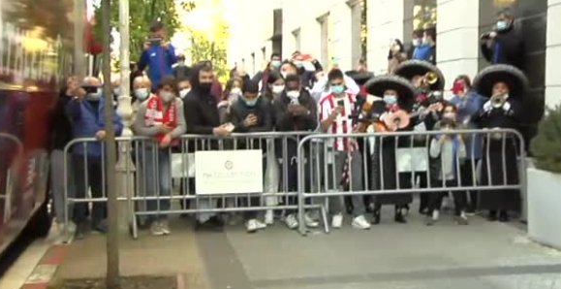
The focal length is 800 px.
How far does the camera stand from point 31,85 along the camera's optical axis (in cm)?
744

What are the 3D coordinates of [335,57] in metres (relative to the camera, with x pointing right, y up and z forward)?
(1.58, 2.49, 22.86)

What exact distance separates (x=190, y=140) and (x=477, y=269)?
12.4 feet

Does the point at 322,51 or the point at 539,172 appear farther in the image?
the point at 322,51

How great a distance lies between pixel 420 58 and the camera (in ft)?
45.8

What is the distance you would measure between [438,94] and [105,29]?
5.49 m

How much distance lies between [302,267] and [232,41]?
59261 mm

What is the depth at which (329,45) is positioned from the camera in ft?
83.0

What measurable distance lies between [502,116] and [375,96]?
163cm

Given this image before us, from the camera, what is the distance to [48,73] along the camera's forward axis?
28.1ft

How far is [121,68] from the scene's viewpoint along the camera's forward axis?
1092cm

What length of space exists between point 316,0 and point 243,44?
28396 millimetres

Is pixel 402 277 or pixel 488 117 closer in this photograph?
pixel 402 277

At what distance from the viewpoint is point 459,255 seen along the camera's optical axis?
796 cm

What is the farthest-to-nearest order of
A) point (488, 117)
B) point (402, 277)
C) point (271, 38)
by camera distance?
point (271, 38) > point (488, 117) > point (402, 277)

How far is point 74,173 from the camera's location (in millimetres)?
9408

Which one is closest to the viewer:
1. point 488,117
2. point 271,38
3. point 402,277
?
point 402,277

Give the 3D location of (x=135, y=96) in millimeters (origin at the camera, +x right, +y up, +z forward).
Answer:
(-1890, 624, 10406)

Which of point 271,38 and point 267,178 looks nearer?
point 267,178

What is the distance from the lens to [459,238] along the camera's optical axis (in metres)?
8.84

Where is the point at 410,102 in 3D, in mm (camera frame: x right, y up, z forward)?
(1678, 545, 10290)

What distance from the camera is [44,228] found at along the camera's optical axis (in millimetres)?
9697

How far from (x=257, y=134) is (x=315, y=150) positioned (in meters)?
0.74
